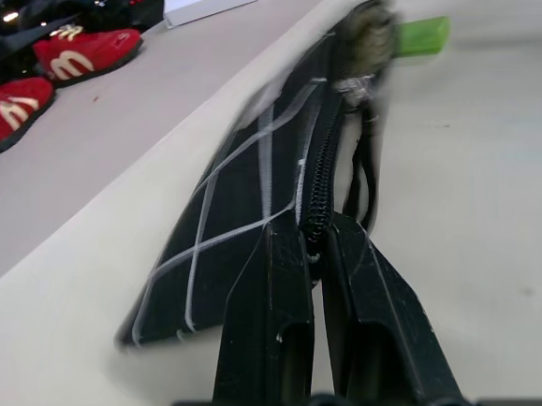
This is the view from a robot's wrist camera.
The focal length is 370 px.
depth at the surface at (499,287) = 13 cm.
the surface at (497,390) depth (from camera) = 11 cm.
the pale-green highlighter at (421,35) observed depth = 27 cm.
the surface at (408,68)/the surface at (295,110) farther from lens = The surface at (408,68).
